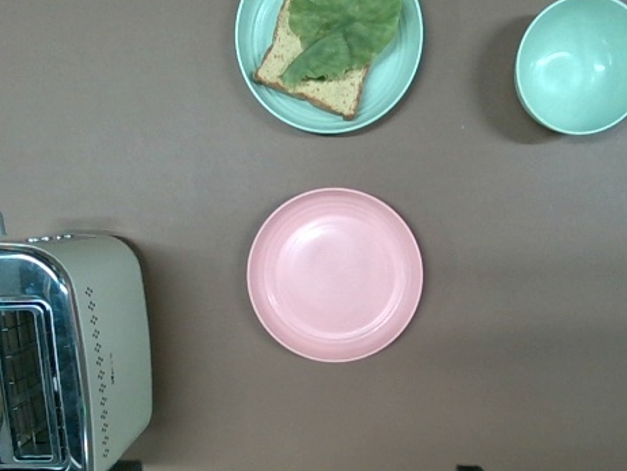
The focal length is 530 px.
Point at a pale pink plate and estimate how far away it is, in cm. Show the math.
Position in the image: (336, 274)
Edge pixels: (246, 275), (423, 275)
Size in pixels = 423 − 246 = 177 px
True size ≈ 20.2 cm
Depth = focal length × true size / size in pixels = 530 × 20.2 / 177 = 60.5 cm
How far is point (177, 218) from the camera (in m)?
0.614
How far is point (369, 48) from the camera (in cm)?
55.0
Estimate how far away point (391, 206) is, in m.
0.604
